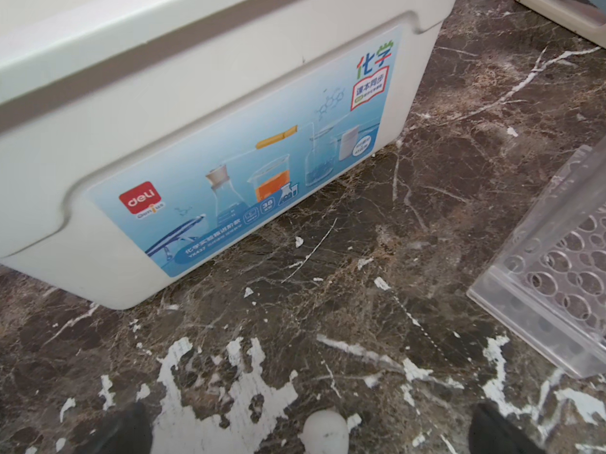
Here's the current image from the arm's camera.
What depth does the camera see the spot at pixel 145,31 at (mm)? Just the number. 97
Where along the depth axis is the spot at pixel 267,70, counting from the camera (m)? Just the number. 0.147
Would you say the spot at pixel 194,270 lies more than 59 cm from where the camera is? No
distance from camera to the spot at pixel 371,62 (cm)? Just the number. 19.0
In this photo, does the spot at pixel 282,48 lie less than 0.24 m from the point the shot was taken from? Yes
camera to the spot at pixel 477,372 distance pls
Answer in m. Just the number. 0.199
